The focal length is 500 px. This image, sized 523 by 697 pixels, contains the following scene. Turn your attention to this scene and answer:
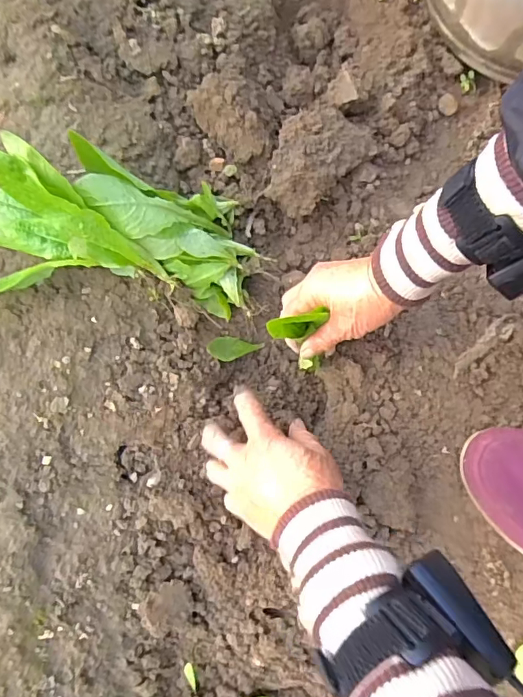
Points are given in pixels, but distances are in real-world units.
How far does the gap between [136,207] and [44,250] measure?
82 millimetres

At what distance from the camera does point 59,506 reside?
40.7cm

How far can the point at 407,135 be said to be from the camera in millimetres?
473

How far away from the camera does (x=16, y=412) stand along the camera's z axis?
411 mm

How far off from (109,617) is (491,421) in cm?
36.2

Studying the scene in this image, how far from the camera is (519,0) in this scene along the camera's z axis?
0.400 m

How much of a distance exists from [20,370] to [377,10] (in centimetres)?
50.1

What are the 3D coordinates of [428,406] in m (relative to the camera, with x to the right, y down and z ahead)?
(0.150, 0.052, 0.443)

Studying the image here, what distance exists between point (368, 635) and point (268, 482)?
119 millimetres

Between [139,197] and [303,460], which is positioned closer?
[303,460]

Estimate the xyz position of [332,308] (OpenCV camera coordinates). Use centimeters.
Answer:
(5.5, -3.0, 37.9)

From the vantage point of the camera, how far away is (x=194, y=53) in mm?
481

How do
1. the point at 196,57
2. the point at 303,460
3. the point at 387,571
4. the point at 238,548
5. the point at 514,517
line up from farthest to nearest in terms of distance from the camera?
the point at 196,57
the point at 238,548
the point at 514,517
the point at 303,460
the point at 387,571

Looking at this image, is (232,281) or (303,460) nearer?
(303,460)

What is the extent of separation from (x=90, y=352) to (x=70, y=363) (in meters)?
0.018

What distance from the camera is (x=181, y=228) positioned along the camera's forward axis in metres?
0.408

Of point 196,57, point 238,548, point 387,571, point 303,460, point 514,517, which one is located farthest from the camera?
point 196,57

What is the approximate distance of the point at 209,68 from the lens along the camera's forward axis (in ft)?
1.596

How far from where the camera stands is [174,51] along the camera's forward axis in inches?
18.74

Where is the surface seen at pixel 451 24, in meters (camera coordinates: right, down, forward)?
(0.179, -0.304, 0.471)

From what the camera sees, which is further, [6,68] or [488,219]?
[6,68]

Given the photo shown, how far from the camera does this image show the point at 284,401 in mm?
466

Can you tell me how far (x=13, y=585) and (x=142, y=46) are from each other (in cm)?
47.0
